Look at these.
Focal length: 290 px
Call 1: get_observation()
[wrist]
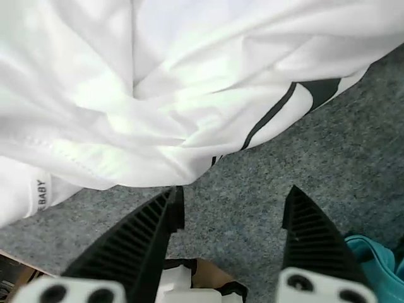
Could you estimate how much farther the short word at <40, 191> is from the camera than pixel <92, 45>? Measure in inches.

Compared with pixel <92, 45>, the short word at <40, 191> is farther from the lens by 1.0 inches.

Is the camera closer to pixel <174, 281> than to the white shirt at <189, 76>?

No.

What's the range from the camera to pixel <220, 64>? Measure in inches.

In camera coordinates, pixel <220, 64> has a depth of 4.5 inches.

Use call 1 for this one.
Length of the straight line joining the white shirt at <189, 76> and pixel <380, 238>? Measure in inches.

As the crow flies, the white shirt at <189, 76> to pixel <380, 238> is 6.8 inches.

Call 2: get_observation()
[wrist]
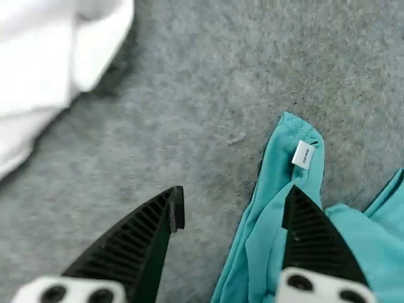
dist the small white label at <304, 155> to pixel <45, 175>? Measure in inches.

The distance from the small white label at <304, 155> to pixel <45, 175> is 6.0 inches.

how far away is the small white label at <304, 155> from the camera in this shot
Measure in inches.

The small white label at <304, 155> sits 7.0 inches from the camera.

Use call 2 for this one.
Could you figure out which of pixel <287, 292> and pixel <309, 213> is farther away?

Comparing how far pixel <287, 292> and pixel <309, 213> are from the camera, the farther is pixel <309, 213>.

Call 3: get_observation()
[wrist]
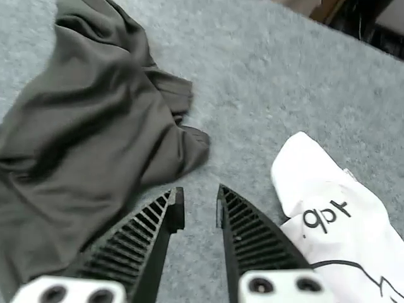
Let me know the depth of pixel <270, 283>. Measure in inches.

The depth at pixel <270, 283> is 2.9 inches.

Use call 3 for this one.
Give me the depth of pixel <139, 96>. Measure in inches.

The distance between the camera and pixel <139, 96> comes out to 10.6 inches.

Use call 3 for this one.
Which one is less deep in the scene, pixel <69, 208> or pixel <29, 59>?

Comparing pixel <69, 208> and pixel <29, 59>, the smaller distance from the camera belongs to pixel <69, 208>.

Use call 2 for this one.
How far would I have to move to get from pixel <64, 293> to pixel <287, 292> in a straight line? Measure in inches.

In the real scene, pixel <64, 293> and pixel <287, 292> are separated by 2.2 inches, point to point.

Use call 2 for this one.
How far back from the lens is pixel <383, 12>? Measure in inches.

Pixel <383, 12> is at a depth of 7.3 inches.

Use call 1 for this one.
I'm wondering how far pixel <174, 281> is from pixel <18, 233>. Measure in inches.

As the crow flies, pixel <18, 233> to pixel <174, 281> is 4.5 inches.

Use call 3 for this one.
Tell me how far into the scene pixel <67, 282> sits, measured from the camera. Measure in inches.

Pixel <67, 282> is at a depth of 2.9 inches.

